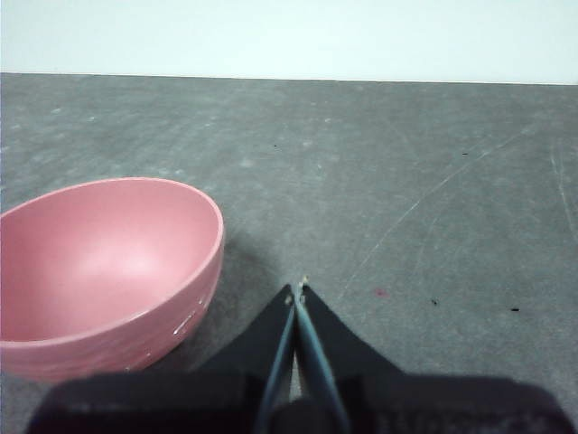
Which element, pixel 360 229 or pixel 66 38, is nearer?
pixel 360 229

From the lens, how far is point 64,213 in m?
0.28

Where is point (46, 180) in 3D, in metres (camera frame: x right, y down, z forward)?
(-0.273, -0.039, 0.447)

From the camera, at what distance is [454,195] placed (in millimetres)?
399

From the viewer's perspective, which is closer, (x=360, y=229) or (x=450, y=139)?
(x=360, y=229)

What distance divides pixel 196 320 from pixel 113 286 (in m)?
0.10

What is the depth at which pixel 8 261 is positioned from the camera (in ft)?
0.82

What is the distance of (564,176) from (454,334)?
267 mm

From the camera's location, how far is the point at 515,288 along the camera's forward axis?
29.3cm

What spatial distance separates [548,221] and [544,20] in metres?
0.46

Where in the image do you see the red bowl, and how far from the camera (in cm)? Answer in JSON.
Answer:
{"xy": [104, 272], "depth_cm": 29.3}

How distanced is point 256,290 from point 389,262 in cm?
10.7

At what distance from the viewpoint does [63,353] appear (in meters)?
0.17

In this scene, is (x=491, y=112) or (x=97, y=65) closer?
(x=491, y=112)

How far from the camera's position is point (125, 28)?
0.76 meters

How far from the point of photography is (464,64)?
2.310 ft

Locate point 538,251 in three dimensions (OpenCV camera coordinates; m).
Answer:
(0.193, 0.029, 0.325)

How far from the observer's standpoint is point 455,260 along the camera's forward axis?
320 mm
